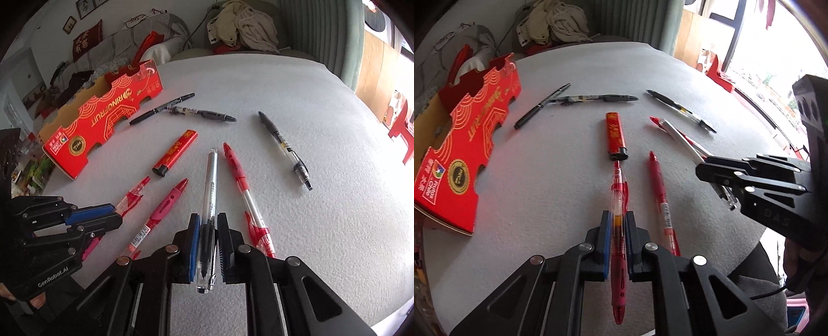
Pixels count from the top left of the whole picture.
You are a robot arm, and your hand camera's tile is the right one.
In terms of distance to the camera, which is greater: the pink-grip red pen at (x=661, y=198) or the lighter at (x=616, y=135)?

The lighter.

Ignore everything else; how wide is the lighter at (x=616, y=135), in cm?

Best guess: 1.9 cm.

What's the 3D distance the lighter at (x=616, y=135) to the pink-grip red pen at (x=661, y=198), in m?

Roughly 0.087 m in a straight line.

